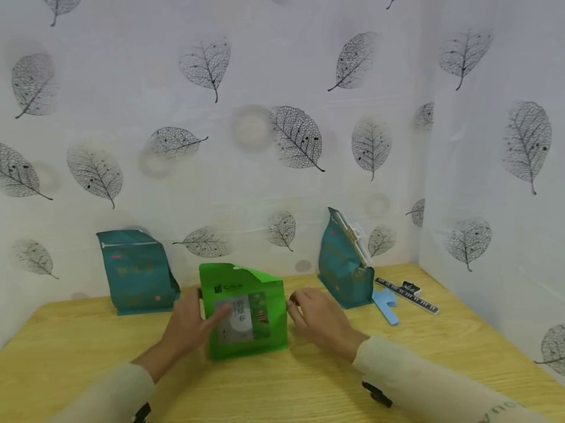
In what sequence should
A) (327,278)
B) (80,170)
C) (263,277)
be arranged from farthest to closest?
(327,278)
(80,170)
(263,277)

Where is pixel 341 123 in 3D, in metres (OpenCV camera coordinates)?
(0.120, -0.202, 0.595)

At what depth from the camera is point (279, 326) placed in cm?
51.9

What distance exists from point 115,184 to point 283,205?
369 mm

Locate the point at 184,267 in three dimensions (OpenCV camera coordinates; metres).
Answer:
(-0.242, 0.156, 0.668)

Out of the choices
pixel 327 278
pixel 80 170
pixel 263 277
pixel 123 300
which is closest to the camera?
pixel 263 277

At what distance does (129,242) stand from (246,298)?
0.296 meters

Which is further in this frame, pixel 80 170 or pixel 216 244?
pixel 216 244

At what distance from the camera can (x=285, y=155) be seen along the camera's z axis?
1.945 ft

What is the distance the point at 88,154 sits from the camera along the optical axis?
1.672 ft

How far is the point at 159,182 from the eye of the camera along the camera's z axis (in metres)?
0.560

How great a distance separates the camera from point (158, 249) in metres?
0.597

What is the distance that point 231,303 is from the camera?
49.1 cm

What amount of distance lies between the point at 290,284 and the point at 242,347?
0.240 metres

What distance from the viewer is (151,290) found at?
601 mm

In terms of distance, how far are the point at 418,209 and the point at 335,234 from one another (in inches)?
10.16

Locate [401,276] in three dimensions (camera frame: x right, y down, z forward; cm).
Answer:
(29.7, 18.4, 74.3)

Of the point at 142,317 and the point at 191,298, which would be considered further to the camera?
the point at 142,317

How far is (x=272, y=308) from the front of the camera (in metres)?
0.511

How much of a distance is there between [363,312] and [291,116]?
49.3cm

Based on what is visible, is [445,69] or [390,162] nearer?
[445,69]

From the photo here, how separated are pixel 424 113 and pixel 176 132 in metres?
0.545

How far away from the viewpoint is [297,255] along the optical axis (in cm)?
72.7
